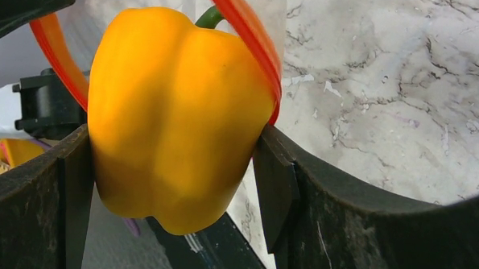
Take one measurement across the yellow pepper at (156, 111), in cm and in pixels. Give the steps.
True size ≈ 6.1 cm
Endpoints: (89, 88), (254, 146)
Size in the image = sqrt((254 - 89)^2 + (146 - 88)^2) = 175 px
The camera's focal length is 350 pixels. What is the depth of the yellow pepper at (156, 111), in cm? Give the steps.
Distance from the camera = focal length * true size / size in the image = 350 * 6.1 / 175 = 12.2 cm
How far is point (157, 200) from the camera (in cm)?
12.5
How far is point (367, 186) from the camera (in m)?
0.082
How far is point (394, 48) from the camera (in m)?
0.253
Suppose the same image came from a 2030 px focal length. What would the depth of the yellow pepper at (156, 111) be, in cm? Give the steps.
Distance from the camera = focal length * true size / size in the image = 2030 * 6.1 / 175 = 70.8 cm
